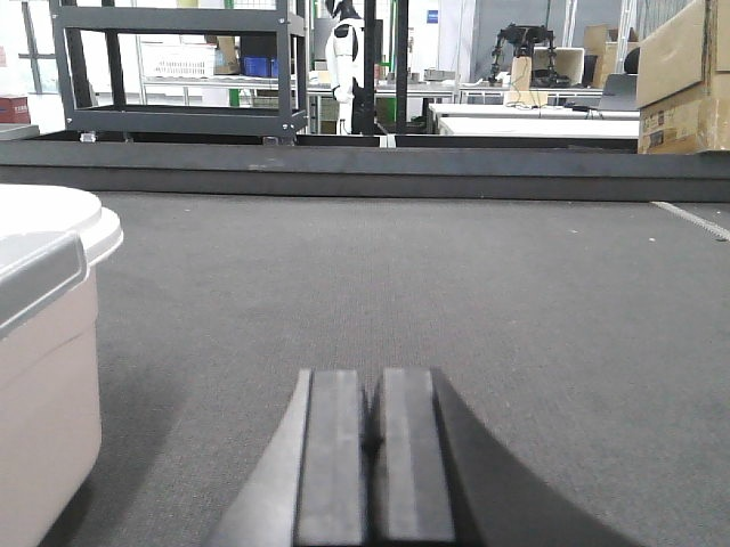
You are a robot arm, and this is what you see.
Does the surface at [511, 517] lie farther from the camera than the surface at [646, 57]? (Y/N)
N
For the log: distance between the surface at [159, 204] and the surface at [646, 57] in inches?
37.0
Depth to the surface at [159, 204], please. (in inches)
36.8
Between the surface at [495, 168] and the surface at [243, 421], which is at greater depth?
surface at [495, 168]
